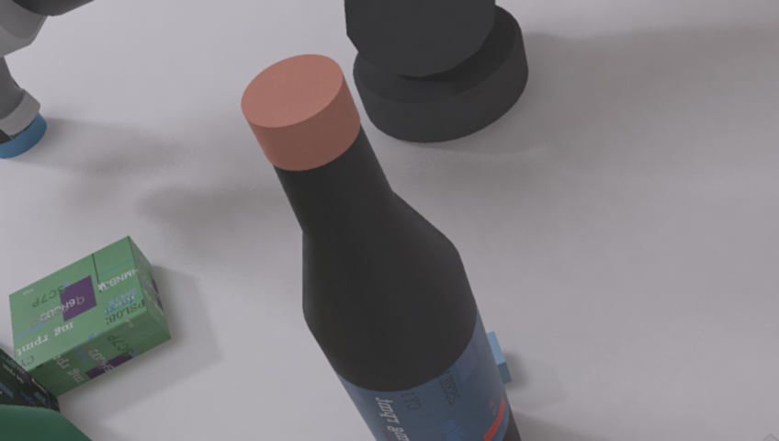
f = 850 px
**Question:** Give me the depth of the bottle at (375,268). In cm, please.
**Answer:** 26.7

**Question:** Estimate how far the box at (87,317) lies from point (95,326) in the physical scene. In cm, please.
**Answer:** 1.1

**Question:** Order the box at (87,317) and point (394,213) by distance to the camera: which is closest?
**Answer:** point (394,213)

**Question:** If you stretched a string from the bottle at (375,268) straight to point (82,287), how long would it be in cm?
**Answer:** 29.6

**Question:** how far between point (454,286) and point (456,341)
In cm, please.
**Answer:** 2.1

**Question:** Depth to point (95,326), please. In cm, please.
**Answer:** 47.8

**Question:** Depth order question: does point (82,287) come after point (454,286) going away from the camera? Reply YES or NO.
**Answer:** YES

